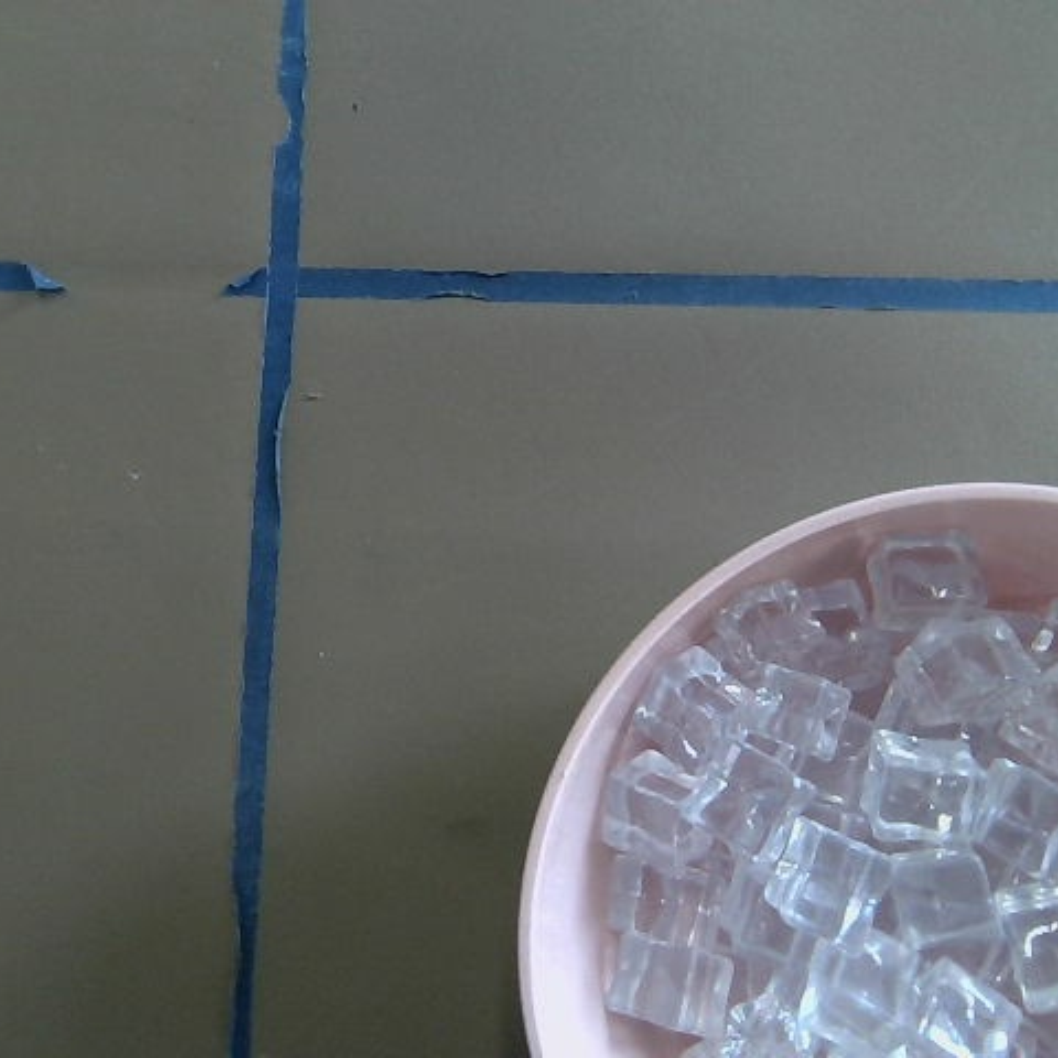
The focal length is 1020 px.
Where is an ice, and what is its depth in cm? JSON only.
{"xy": [922, 781], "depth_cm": 25.7}
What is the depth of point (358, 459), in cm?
33.2
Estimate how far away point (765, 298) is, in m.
0.324
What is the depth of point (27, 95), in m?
0.345
